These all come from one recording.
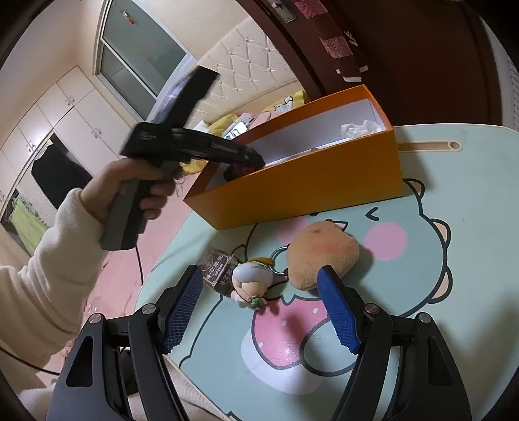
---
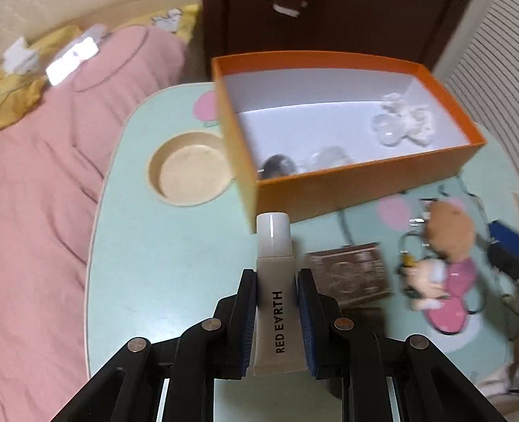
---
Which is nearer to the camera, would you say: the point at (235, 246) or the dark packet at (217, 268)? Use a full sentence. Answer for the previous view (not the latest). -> Comparing the point at (235, 246) and the dark packet at (217, 268), the smaller distance from the camera belongs to the dark packet at (217, 268).
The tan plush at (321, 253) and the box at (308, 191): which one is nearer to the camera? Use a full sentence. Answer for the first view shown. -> Of the tan plush at (321, 253) and the box at (308, 191), the shallower in depth is the tan plush.
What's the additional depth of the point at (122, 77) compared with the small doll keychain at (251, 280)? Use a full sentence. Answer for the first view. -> Subtracting the depth of the small doll keychain at (251, 280) from that of the point at (122, 77) gives 94.4 cm.
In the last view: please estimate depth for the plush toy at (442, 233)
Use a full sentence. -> The camera depth at the plush toy at (442, 233) is 15.5 cm.
